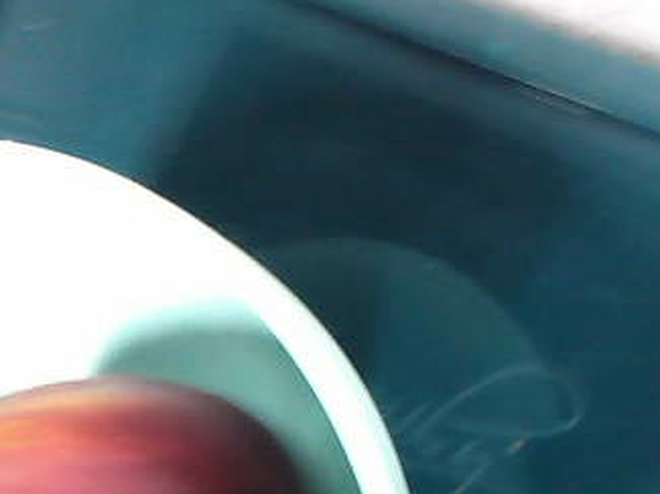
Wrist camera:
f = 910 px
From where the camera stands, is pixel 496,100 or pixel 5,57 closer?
pixel 496,100

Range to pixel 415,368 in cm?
17.1

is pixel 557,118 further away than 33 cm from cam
no

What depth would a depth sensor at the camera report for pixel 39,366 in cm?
15.7

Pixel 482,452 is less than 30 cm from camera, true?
yes

